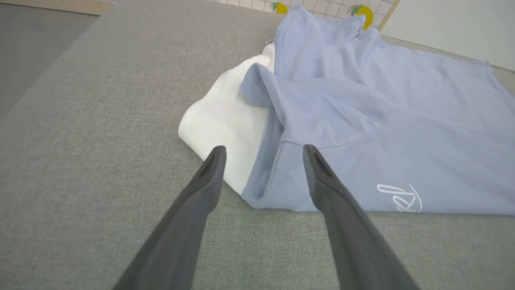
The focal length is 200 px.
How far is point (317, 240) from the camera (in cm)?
15.3
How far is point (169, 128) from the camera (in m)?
0.180
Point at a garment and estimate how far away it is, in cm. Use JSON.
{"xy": [220, 121], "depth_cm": 17.9}
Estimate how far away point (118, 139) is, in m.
0.170
